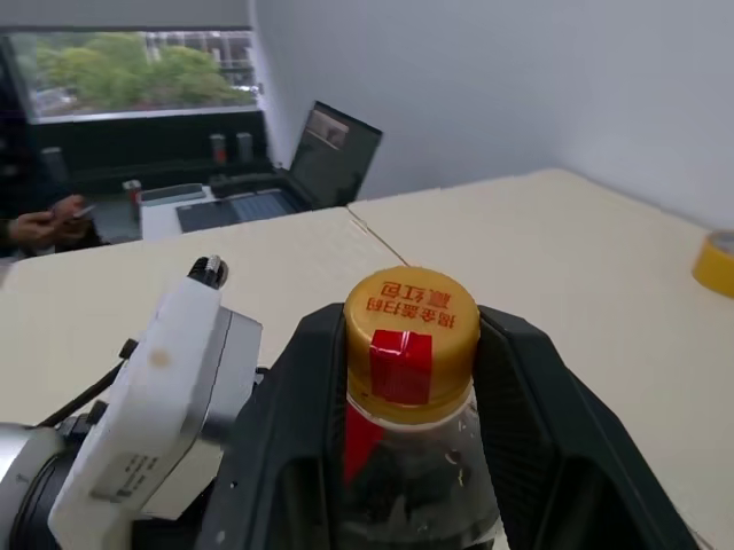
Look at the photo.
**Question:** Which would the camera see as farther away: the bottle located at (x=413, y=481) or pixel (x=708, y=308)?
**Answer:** pixel (x=708, y=308)

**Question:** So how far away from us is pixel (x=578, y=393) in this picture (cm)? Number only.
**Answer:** 6.7

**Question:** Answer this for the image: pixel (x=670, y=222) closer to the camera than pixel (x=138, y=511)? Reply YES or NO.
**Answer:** NO

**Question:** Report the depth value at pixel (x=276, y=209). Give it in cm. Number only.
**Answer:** 87.2

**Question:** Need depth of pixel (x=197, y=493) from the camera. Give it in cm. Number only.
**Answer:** 10.8

